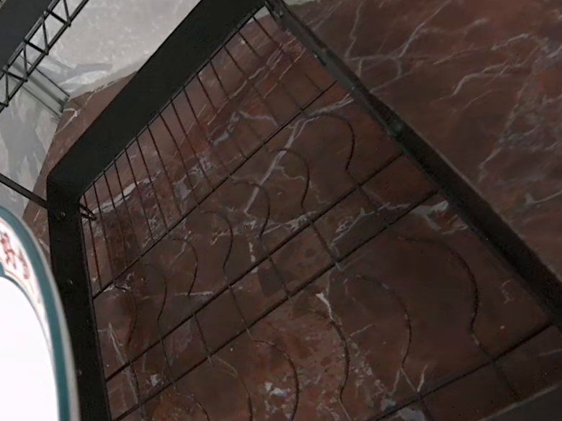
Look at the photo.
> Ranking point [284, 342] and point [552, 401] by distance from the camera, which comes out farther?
Point [284, 342] is further.
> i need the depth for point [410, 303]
That's 32.6 centimetres.
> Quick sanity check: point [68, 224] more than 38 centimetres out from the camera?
Yes.
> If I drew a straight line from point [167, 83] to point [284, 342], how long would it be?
The distance is about 28.9 centimetres.
